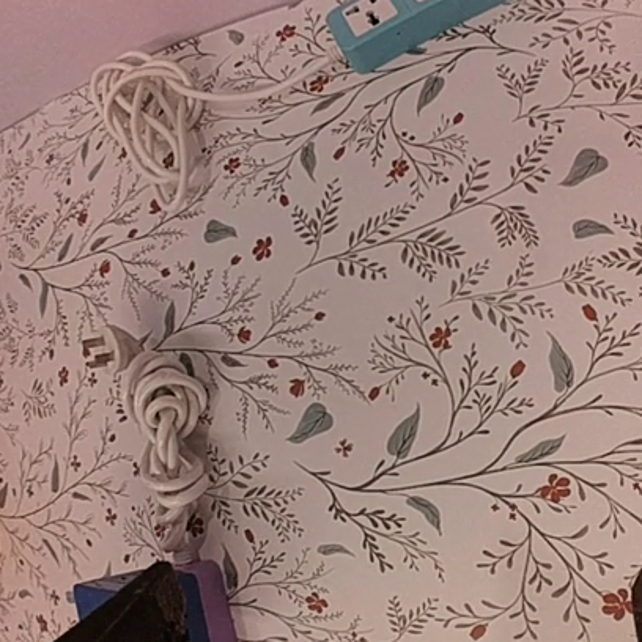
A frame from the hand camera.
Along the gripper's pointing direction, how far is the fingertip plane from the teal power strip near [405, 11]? Roughly 0.320 m.
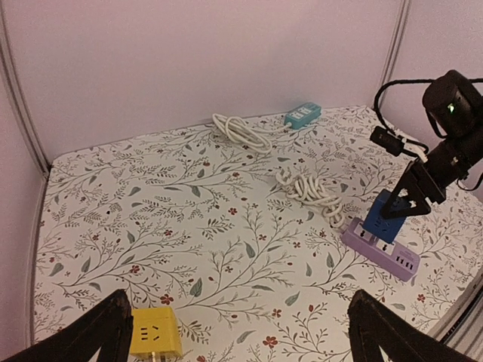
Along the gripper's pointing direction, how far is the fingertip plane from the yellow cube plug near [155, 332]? Roughly 0.093 m.
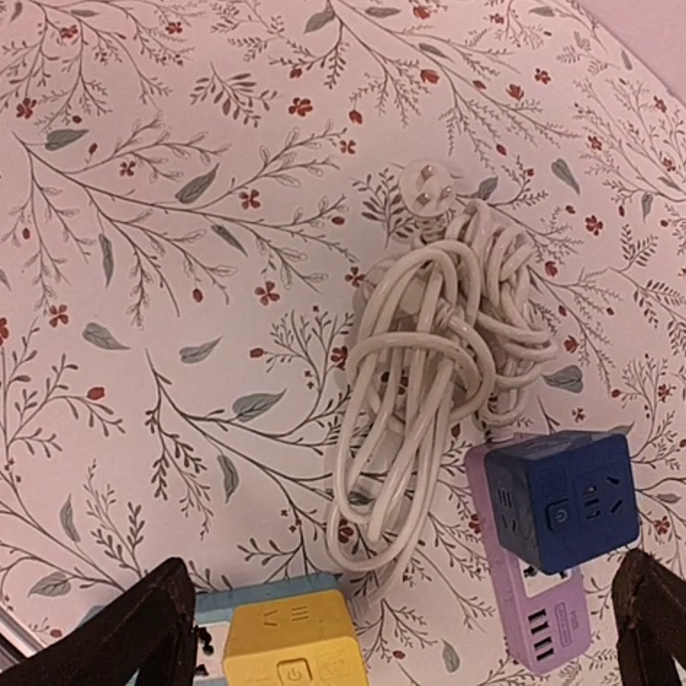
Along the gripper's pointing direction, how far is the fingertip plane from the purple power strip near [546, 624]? Roughly 0.101 m.
